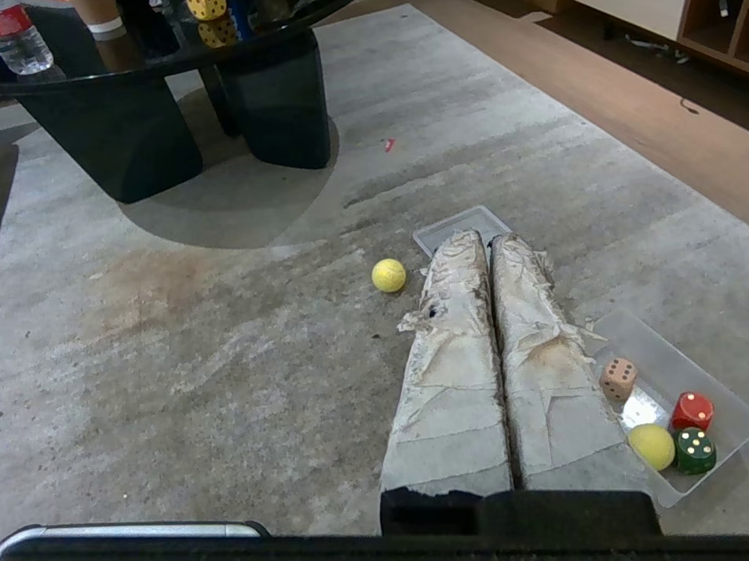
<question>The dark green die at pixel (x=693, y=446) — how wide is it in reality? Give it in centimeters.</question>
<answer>5.1</answer>
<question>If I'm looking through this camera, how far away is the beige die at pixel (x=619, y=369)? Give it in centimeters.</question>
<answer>77.8</answer>
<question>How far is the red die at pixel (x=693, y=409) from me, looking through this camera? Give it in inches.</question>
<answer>28.3</answer>
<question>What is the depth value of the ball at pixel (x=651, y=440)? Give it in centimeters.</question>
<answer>68.8</answer>
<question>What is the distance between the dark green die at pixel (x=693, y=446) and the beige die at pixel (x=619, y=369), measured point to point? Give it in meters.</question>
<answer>0.147</answer>
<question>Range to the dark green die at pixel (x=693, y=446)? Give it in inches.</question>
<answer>26.8</answer>
